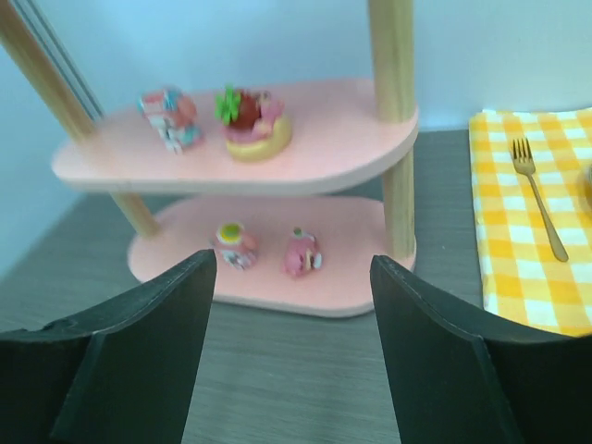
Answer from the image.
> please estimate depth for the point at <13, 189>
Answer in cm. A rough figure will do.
67 centimeters
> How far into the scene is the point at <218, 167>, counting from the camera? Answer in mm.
304 millimeters
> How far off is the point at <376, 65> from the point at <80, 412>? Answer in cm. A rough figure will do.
29 centimeters
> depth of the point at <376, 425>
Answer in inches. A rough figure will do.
12 inches
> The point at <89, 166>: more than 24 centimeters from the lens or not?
yes
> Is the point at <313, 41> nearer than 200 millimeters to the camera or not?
no
